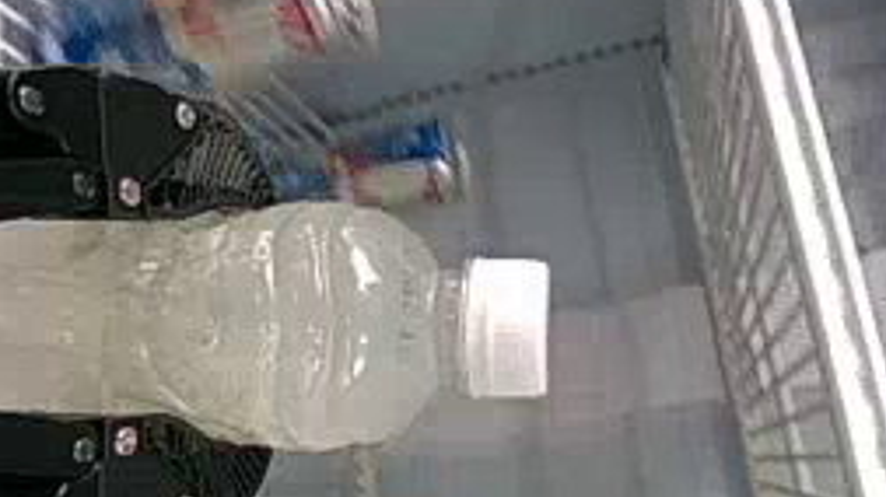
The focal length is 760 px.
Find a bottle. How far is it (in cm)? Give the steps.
Pixel: (278, 323)
Edges: (218, 218), (218, 435)
Size in the image = 435 - 218 = 217 px
Physical size ≈ 4.2 cm
Depth = focal length * physical size / size in the image = 760 * 4.2 / 217 = 14.7 cm
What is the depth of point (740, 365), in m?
0.512
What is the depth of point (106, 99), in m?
0.132
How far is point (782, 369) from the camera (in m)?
0.360
